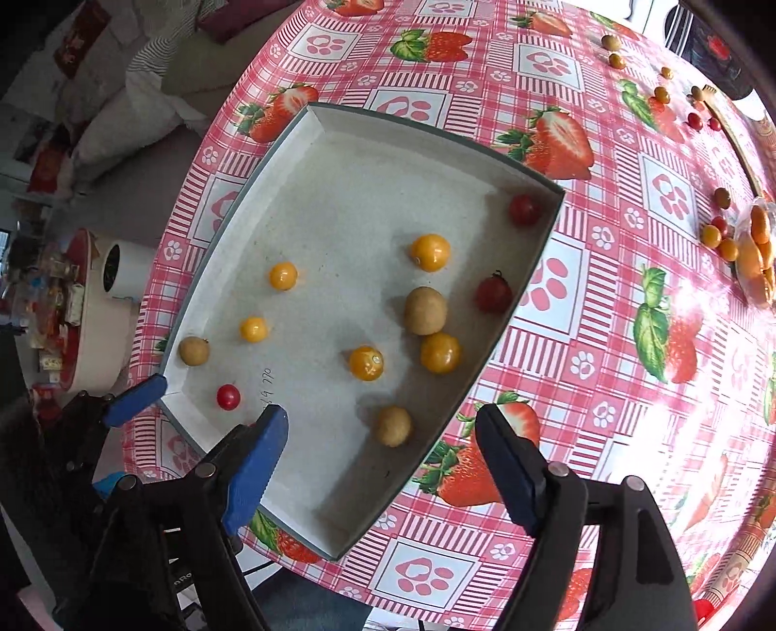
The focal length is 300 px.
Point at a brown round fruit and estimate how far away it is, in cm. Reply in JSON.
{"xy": [424, 305], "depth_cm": 16.8}
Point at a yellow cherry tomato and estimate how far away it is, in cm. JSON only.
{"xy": [364, 362], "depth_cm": 18.0}
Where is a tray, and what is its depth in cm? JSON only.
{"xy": [351, 185], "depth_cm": 21.0}
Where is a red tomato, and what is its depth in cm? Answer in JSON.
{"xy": [494, 294], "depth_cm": 16.7}
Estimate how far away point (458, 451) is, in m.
0.186
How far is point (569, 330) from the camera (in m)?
0.172
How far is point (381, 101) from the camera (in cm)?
21.5
